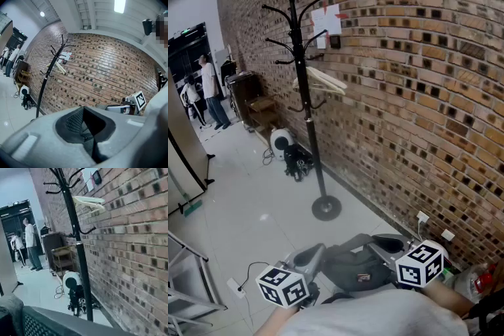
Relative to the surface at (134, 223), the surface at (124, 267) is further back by 0.24 meters.
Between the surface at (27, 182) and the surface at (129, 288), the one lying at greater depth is the surface at (27, 182).
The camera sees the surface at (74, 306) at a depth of 1.67 meters.
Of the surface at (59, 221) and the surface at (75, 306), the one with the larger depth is the surface at (59, 221).
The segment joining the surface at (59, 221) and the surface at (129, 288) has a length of 2.20 meters.
